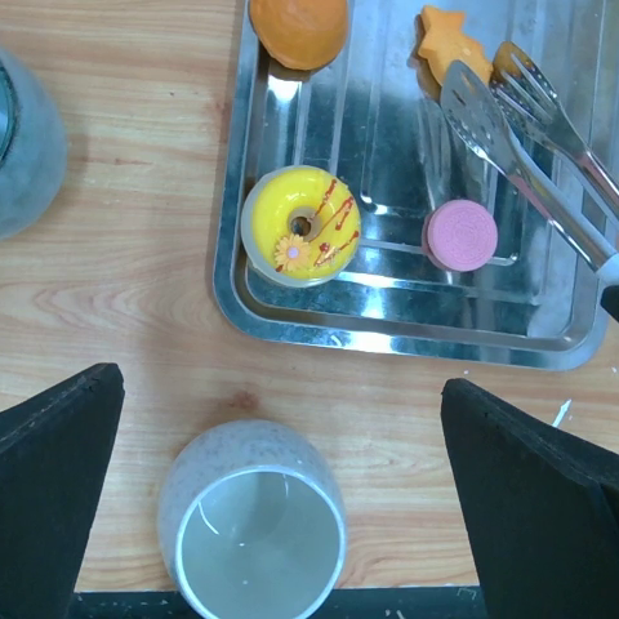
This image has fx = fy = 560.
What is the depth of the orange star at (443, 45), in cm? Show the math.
True span ≈ 3.8 cm
Endpoints: (421, 45), (480, 45)
Span in the image = 480 - 421 = 59 px
Distance = focal length × true span / span in the image = 560 × 3.8 / 59 = 36.1 cm
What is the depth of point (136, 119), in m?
0.32
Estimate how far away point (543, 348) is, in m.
0.36
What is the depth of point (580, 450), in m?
0.09
